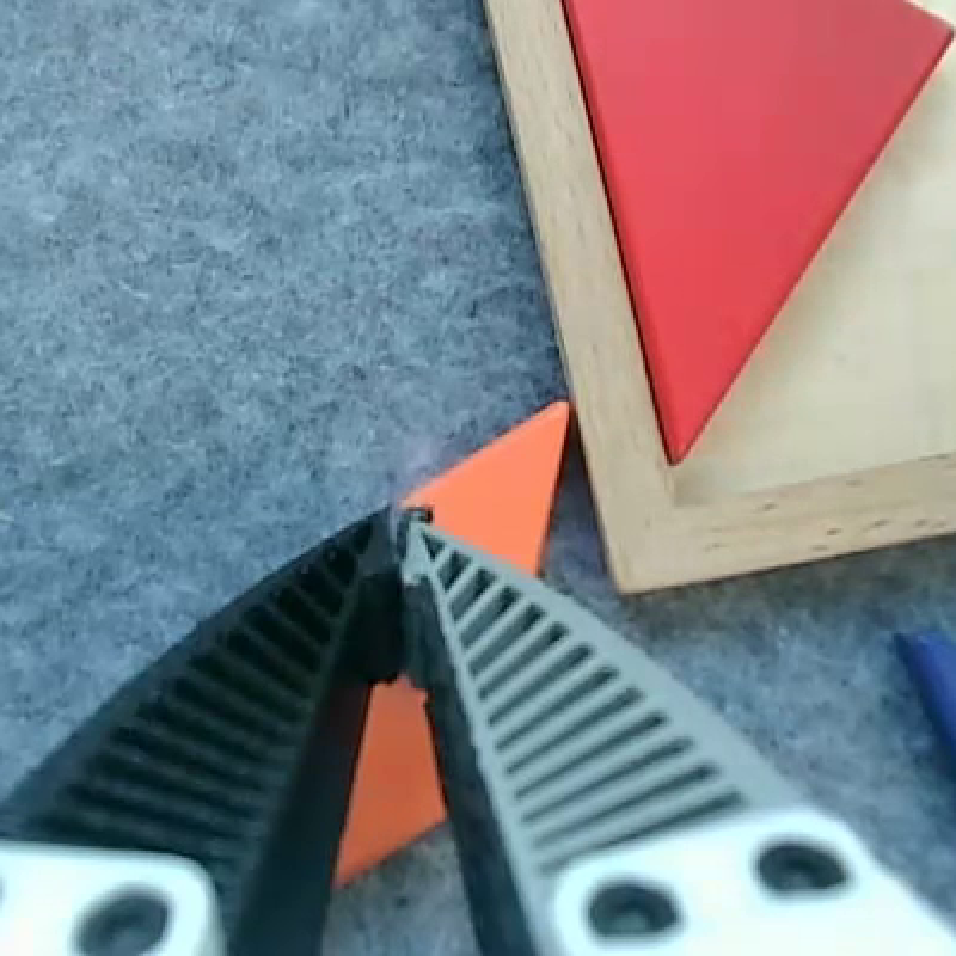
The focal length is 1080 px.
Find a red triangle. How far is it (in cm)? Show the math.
Location: (754, 72)
Endpoints: (596, 135), (941, 56)
Span in pixels = sqrt((941 - 596)**2 + (135 - 56)**2) = 354 px
Actual span ~ 4.5 cm
Depth = focal length * actual span / span in pixels = 1080 * 4.5 / 354 = 13.7 cm
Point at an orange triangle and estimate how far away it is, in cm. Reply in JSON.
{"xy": [493, 500], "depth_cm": 13.4}
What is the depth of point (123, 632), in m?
0.142
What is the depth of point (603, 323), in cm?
13.7
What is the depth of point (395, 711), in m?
0.126
